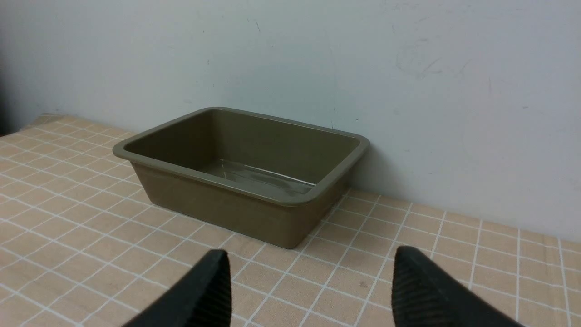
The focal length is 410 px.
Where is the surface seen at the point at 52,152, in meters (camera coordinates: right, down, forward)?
(-0.447, -0.033, 0.749)

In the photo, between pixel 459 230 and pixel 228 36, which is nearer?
pixel 459 230

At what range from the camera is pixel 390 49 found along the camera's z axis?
548 millimetres

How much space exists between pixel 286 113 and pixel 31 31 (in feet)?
2.044

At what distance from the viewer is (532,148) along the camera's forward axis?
515 mm

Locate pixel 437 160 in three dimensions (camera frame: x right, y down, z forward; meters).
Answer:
(0.193, -0.015, 0.576)

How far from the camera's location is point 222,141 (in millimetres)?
714

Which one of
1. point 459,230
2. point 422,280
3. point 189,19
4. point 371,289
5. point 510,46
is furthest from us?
point 189,19

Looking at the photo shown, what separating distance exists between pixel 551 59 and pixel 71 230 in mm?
619

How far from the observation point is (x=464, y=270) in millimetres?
478

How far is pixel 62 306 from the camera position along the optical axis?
418mm

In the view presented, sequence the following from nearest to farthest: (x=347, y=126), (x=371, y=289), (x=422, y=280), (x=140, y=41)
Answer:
1. (x=422, y=280)
2. (x=371, y=289)
3. (x=347, y=126)
4. (x=140, y=41)

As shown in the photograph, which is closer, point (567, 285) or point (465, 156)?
point (567, 285)

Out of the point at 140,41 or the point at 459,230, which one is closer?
the point at 459,230

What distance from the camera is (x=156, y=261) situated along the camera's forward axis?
482 millimetres

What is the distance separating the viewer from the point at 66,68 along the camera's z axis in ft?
2.855

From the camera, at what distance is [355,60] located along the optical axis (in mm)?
576

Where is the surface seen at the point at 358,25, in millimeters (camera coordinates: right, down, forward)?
(80, -196, 555)

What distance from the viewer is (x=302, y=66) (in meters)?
0.617

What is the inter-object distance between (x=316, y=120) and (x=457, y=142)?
0.687 feet

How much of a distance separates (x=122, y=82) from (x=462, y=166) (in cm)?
64.2

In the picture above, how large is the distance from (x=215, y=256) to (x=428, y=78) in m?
0.494

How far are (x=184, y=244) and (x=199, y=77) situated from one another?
32.5 cm
